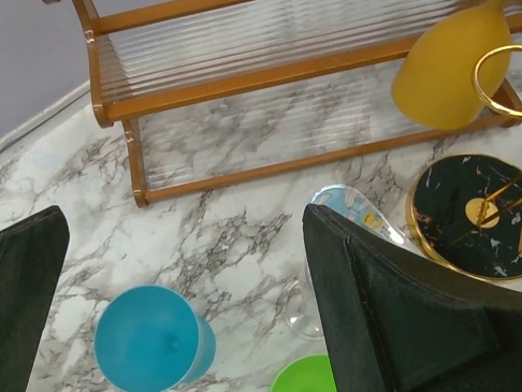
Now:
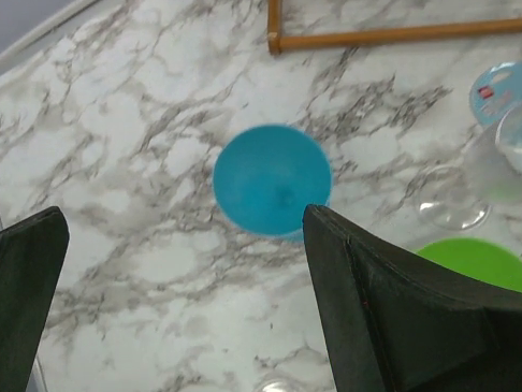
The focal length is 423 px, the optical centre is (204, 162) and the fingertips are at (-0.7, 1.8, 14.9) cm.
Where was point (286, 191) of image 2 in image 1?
[171, 336]
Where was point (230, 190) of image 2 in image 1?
[115, 350]
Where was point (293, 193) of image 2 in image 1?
[177, 337]
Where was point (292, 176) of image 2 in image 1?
[174, 321]
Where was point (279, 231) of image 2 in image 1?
[165, 383]
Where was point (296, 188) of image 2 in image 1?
[180, 331]
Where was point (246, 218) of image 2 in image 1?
[134, 377]
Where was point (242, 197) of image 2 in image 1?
[128, 354]
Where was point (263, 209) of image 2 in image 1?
[151, 362]
